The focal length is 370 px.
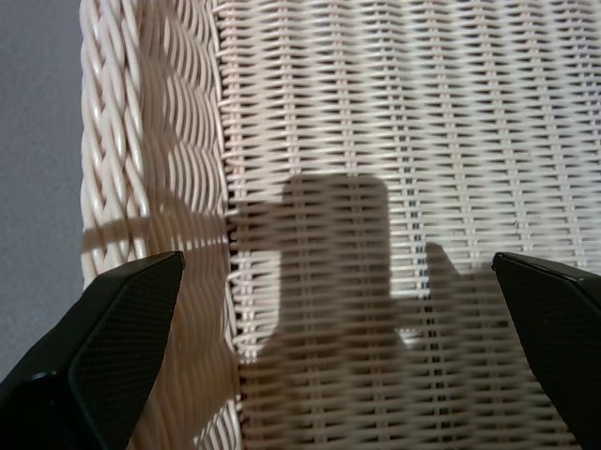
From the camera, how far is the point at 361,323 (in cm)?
16.6

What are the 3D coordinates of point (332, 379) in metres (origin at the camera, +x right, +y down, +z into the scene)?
(0.016, 0.067, 0.163)

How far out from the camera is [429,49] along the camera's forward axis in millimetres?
185

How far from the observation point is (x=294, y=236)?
0.17m

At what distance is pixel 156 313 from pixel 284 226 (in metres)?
0.09

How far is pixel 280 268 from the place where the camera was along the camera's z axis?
16.8 cm

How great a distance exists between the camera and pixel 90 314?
71 millimetres

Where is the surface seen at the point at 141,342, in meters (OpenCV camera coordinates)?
(-0.035, 0.026, 0.083)

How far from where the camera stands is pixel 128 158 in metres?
0.11

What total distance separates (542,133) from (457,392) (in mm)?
133

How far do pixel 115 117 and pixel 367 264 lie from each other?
0.383 feet

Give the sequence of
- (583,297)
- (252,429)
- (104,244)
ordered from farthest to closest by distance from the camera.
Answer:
1. (252,429)
2. (104,244)
3. (583,297)

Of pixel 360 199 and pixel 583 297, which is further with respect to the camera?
pixel 360 199

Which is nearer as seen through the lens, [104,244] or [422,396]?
[104,244]

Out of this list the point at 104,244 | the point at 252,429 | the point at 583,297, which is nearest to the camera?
the point at 583,297

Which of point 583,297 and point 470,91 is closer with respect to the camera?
point 583,297

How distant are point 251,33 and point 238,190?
77 mm

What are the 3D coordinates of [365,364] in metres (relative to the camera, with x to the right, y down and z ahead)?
(0.030, 0.061, 0.164)

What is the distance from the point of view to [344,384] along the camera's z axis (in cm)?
16.2

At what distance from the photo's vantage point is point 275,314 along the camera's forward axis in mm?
166

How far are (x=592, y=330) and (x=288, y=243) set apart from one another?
117 millimetres

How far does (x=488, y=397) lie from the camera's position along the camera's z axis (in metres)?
0.16
